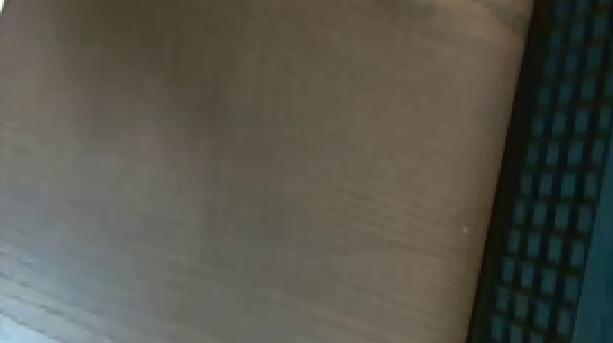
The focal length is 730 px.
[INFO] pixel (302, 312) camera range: 318 mm
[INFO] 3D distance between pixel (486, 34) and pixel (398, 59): 42 mm
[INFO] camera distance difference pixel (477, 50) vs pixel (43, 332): 51 mm
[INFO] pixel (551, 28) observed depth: 323 mm
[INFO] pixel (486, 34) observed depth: 340 mm
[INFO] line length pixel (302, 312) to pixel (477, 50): 139 mm
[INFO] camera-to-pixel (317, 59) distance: 318 mm
